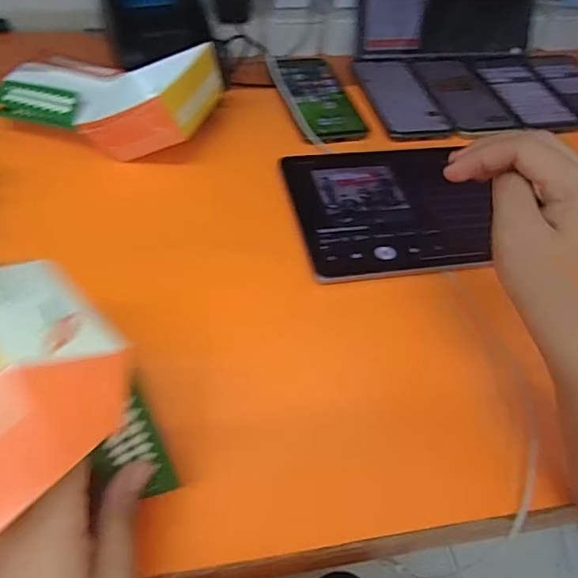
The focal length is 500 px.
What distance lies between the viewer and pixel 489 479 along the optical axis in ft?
1.087

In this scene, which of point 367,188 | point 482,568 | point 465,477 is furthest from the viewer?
point 482,568

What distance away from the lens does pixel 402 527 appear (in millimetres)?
319

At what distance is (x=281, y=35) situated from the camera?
0.654m

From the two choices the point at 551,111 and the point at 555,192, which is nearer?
the point at 555,192

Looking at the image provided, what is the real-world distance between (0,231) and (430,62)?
547 mm

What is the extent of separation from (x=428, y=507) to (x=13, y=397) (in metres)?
0.261

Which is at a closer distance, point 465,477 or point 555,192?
point 555,192

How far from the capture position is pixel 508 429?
343mm

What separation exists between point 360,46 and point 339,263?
0.382m

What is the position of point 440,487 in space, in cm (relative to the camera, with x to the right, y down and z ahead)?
(10.0, 13.1, 33.7)

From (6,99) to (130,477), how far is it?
41.6cm

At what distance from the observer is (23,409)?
19.1cm

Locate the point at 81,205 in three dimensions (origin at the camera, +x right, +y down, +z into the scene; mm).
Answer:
(-201, -81, 472)

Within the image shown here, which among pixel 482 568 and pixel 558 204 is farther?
pixel 482 568

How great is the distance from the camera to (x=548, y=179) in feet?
0.858

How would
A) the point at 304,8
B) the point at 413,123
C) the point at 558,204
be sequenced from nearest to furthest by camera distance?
1. the point at 558,204
2. the point at 413,123
3. the point at 304,8

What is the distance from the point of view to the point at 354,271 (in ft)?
1.406

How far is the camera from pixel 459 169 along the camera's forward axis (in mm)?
297

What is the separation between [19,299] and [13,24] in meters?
0.612

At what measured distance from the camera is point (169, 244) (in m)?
0.464

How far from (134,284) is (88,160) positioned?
161 mm

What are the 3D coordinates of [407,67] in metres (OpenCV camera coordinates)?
(0.151, -0.284, 0.643)
